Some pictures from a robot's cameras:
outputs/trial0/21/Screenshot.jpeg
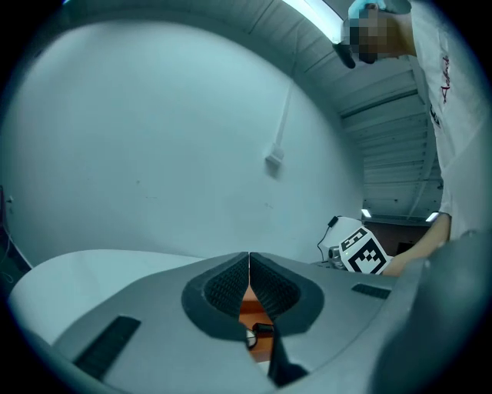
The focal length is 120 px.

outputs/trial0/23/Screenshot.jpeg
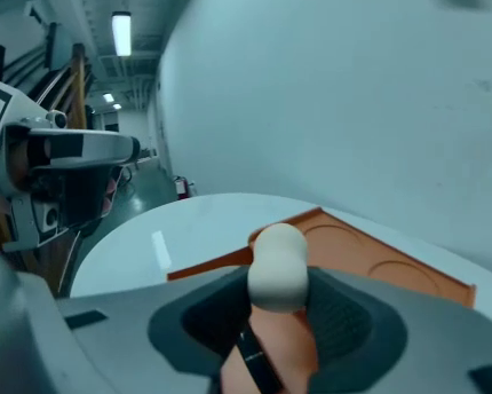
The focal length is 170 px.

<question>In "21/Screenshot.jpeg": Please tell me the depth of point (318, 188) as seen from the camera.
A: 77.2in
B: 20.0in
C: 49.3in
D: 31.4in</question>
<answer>D: 31.4in</answer>
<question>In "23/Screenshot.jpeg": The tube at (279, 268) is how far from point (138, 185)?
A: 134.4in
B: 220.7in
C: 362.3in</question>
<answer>A: 134.4in</answer>
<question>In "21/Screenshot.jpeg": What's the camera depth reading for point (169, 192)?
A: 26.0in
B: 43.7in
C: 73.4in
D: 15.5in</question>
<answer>D: 15.5in</answer>
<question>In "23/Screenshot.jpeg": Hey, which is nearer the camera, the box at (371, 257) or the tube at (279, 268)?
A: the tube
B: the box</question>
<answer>A: the tube</answer>
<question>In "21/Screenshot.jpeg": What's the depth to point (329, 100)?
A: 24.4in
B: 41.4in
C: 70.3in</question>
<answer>B: 41.4in</answer>
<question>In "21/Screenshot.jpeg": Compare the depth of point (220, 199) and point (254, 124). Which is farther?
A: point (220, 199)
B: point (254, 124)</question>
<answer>B: point (254, 124)</answer>
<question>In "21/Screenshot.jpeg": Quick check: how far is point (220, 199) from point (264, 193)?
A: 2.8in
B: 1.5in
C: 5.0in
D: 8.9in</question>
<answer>D: 8.9in</answer>
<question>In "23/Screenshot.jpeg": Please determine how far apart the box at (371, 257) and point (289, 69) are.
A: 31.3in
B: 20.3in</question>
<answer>B: 20.3in</answer>
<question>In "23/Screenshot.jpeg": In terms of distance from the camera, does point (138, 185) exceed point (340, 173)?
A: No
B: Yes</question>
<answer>B: Yes</answer>
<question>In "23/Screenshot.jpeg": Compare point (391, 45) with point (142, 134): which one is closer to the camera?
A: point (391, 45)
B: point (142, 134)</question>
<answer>A: point (391, 45)</answer>
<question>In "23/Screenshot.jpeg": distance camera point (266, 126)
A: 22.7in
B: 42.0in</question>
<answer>A: 22.7in</answer>
